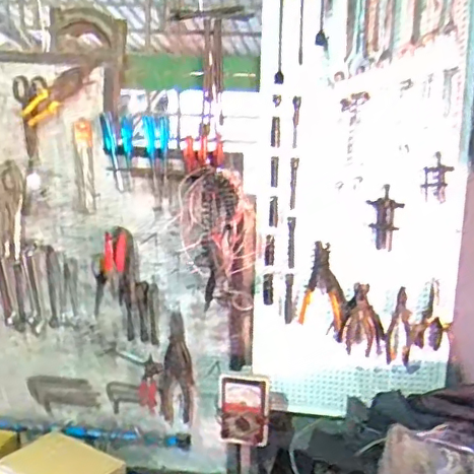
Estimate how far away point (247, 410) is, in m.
1.375
